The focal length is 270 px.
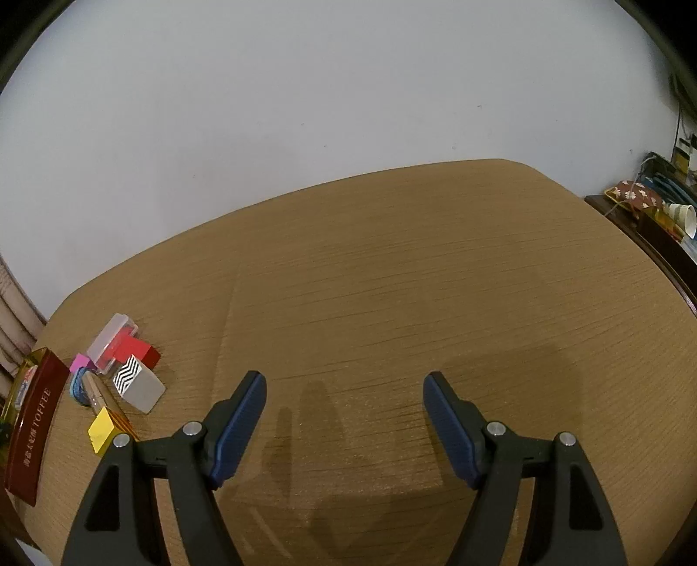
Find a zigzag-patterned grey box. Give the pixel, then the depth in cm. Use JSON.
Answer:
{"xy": [137, 382], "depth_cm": 15.1}

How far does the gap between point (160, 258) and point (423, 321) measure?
1.312 feet

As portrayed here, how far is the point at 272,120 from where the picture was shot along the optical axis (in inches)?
12.98

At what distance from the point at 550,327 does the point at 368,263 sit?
0.483ft

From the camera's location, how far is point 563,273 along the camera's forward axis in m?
0.16

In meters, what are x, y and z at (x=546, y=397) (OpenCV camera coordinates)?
(0.109, 0.053, 0.104)

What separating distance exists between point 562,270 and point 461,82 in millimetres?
345

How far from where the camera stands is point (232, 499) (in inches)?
4.14

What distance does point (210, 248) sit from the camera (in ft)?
1.04

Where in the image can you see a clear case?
(111, 344)

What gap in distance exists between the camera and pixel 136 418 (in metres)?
0.15

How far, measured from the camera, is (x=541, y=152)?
0.36 metres

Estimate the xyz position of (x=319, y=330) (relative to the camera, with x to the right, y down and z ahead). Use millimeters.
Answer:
(-15, 22, 178)

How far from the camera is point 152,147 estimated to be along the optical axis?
316 millimetres

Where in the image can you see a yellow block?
(104,429)

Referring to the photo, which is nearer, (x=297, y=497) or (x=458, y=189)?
(x=297, y=497)

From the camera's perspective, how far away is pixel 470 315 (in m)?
0.16

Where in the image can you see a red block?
[135,348]

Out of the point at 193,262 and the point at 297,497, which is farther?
the point at 193,262

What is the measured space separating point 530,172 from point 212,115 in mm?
494

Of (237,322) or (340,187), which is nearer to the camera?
(237,322)
